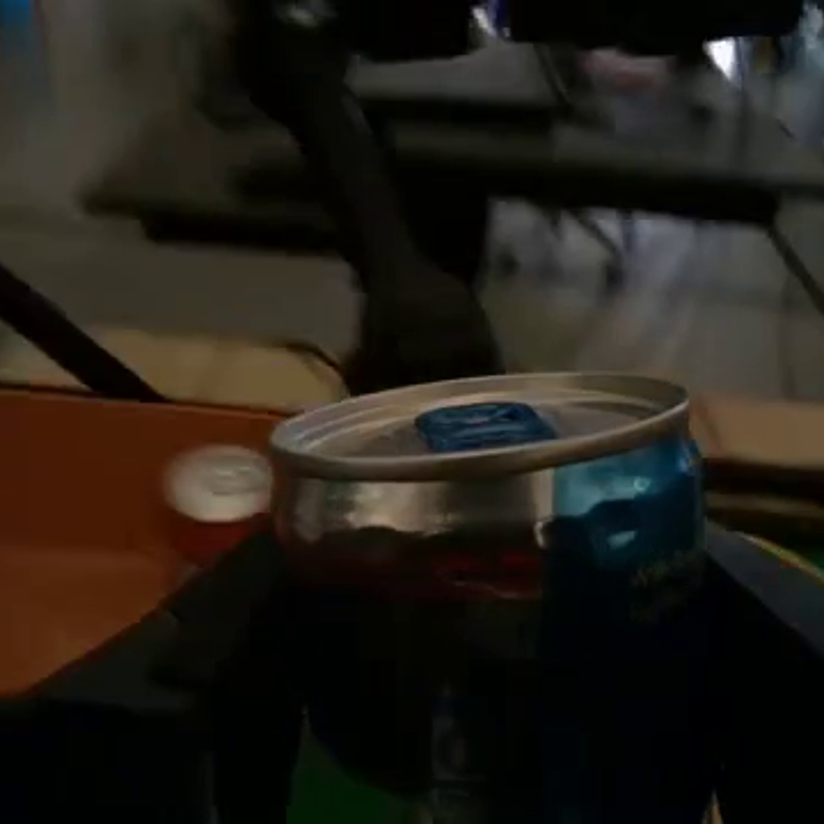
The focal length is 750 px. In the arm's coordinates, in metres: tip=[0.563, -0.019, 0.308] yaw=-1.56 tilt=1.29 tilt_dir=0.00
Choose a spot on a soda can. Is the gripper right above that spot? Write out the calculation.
Soda can: at (493, 532)
Spot straight below the gripper: (472, 543)
Gap right in the image ≈ -0.003 m
Gap up in the image ≈ -0.025 m
Image right, in the arm's axes = (cos(yaw), sin(yaw)) = (cos(-1.56), sin(-1.56)) = (0.011, -1.000)
Image up, in the arm's axes = (-sin(yaw), cos(yaw)) = (1.000, 0.011)
Move = gap right × image right + gap up × image up = -0.003 × (0.011, -1.000) + (-0.025) × (1.000, 0.011) = (-0.025, 0.003) m
New position = tip + move = (0.563, -0.019) + (-0.025, 0.003) = (0.538, -0.016) m
Distance to move = √((-0.025)² + 0.003²) = 0.025 m
Lined up (within 0.02 m)? 0.025 ≥ 0.02, so no
